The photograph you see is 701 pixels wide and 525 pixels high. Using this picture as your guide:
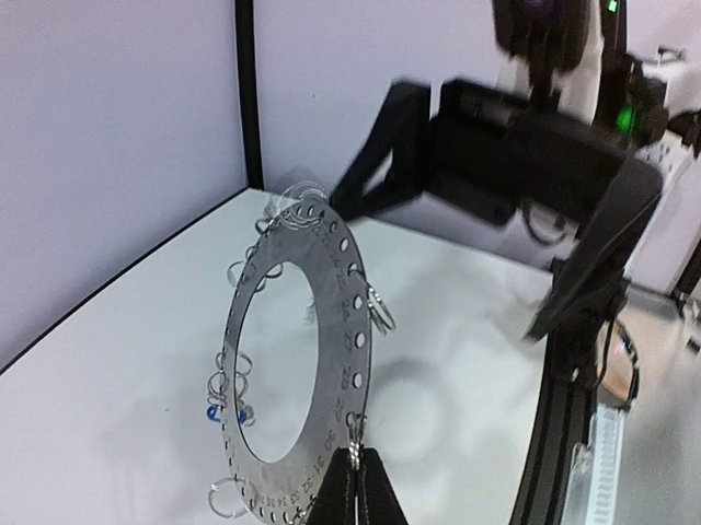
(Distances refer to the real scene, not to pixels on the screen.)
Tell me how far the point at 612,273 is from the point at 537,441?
335 mm

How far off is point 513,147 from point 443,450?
1.130 ft

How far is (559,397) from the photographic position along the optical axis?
41.8cm

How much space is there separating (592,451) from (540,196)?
0.381 metres

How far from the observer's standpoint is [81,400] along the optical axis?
1.318 feet

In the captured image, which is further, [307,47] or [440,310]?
[307,47]

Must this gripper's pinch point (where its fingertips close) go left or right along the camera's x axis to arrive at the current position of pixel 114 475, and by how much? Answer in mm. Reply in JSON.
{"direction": "left", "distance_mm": 264}

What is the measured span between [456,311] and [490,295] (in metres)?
0.077

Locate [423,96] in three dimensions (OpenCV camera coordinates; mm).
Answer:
(38, -79, 162)

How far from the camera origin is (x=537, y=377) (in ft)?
1.468

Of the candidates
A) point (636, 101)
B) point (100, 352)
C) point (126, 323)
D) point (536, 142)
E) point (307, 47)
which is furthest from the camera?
point (307, 47)

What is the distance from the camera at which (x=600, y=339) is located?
0.479 metres

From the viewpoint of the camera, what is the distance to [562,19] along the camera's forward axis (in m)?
0.102

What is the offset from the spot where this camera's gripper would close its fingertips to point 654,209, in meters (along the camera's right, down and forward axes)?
(0.117, -0.075, 0.016)

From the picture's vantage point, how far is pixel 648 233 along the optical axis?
53.7cm

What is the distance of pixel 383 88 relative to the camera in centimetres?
66.1

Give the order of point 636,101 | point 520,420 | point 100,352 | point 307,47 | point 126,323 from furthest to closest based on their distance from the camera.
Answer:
point 307,47 → point 126,323 → point 100,352 → point 520,420 → point 636,101

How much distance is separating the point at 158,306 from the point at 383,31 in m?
0.621

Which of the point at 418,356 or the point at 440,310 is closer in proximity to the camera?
the point at 418,356

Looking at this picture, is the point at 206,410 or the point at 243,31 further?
the point at 243,31

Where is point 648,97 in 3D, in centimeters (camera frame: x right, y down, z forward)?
(21.2, -11.5, 18.1)

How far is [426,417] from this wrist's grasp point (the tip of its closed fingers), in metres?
0.357

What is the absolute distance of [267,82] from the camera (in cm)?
76.9

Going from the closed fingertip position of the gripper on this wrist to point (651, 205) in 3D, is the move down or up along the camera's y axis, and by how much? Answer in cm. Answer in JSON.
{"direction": "up", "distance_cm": 7.6}

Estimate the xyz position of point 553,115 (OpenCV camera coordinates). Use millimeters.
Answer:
(95, -67, 141)

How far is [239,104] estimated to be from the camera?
0.798m

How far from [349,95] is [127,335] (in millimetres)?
597
